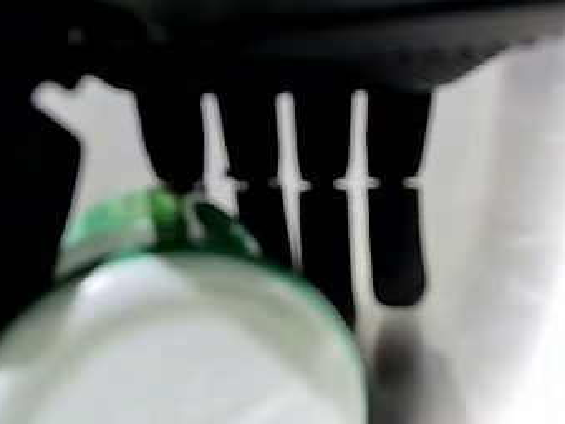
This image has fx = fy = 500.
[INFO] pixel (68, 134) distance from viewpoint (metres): 0.070
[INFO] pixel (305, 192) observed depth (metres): 0.134
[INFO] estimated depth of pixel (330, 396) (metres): 0.076
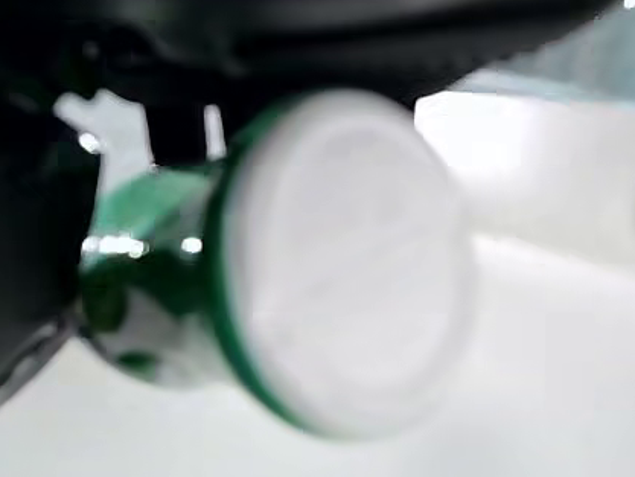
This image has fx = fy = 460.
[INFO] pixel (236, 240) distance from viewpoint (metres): 0.055
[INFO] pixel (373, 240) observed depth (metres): 0.062
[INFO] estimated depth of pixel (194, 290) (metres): 0.060
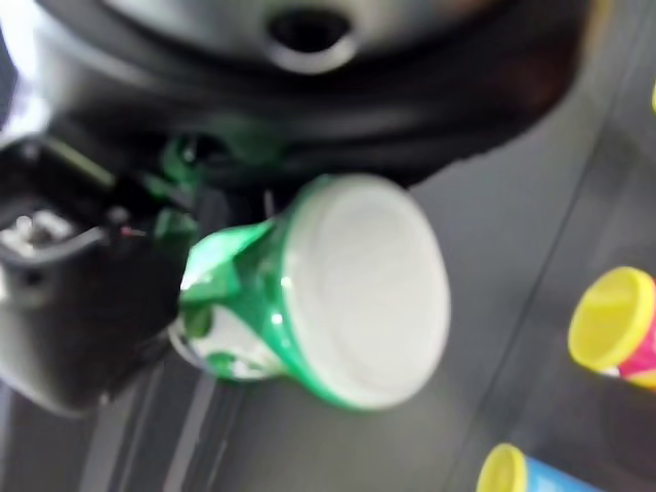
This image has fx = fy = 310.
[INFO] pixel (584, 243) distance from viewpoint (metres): 0.281
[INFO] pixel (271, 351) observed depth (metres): 0.071
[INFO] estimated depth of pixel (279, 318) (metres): 0.061
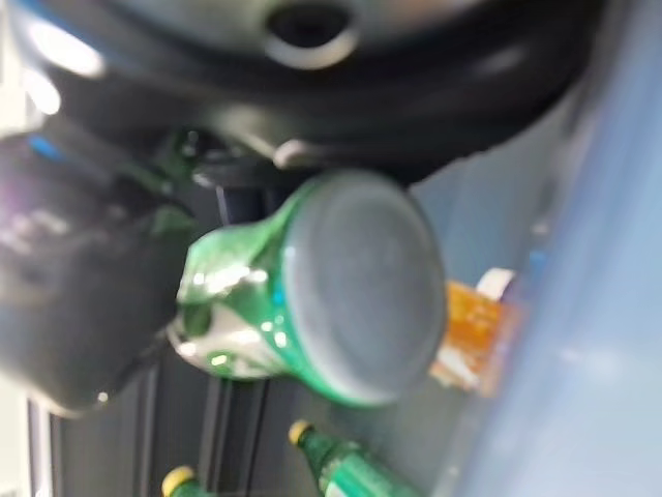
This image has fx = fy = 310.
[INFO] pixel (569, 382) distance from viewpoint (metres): 0.071
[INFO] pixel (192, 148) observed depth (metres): 0.057
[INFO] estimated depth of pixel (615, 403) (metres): 0.064
